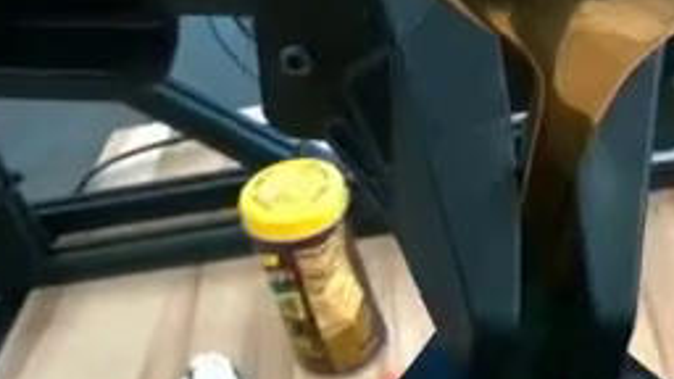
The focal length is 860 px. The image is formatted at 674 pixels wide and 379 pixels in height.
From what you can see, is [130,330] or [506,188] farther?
[130,330]

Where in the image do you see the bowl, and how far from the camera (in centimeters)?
(541, 159), 8.3 centimeters

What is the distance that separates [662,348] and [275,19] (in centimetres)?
34.2

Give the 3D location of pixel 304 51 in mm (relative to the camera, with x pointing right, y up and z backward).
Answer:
(-4, 20, -126)

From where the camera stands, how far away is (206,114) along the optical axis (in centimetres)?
49.4

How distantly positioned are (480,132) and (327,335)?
352 millimetres

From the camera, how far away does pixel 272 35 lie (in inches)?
4.91

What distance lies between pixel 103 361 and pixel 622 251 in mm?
464

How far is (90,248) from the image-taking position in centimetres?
57.7

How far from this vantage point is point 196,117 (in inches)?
19.39

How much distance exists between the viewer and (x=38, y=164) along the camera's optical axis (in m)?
0.678

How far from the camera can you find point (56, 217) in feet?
1.984

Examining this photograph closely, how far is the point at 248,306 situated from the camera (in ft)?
1.678

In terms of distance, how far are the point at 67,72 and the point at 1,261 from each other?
1.461 ft

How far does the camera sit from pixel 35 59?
0.153 m

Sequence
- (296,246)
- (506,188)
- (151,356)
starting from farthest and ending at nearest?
(151,356)
(296,246)
(506,188)

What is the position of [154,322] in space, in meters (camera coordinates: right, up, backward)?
(-0.106, -0.079, -0.520)

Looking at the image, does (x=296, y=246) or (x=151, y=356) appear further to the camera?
(x=151, y=356)
